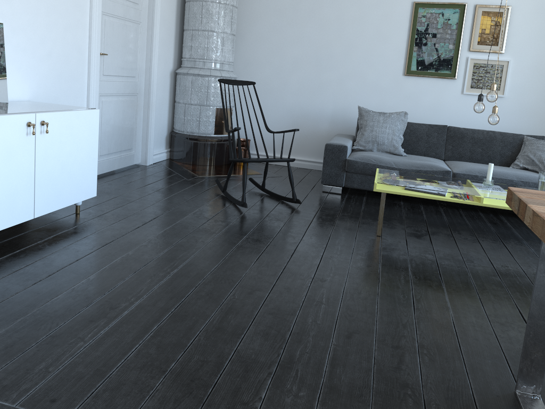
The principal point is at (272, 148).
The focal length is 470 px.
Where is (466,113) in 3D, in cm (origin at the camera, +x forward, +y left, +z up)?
(523, -216, 39)

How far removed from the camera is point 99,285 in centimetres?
222

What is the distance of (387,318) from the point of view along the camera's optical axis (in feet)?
7.05

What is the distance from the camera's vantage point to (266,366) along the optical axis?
1.71m

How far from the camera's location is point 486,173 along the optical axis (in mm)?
4196

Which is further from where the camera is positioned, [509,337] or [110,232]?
[110,232]

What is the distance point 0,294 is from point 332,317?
147cm

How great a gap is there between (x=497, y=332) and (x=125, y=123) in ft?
12.3

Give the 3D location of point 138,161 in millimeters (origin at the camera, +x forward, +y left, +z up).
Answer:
(5026, 1441, -140)

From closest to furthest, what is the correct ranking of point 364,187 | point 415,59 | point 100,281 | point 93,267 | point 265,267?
point 100,281, point 93,267, point 265,267, point 364,187, point 415,59

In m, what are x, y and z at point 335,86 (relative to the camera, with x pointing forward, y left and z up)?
(5.54, -0.74, 0.74)

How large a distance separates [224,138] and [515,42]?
3.35 meters

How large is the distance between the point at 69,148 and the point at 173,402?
6.33 ft

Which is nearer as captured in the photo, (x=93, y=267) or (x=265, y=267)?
(x=93, y=267)

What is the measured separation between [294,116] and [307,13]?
1.23m

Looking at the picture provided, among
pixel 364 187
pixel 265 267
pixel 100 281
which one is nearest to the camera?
pixel 100 281

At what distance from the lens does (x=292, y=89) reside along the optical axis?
18.6 feet

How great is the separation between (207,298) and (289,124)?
146 inches

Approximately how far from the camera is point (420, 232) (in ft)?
11.5

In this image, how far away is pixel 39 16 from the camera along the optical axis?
3.32 m

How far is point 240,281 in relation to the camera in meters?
2.40

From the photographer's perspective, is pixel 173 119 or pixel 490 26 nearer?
pixel 490 26

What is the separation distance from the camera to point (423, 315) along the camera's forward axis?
2.21 meters
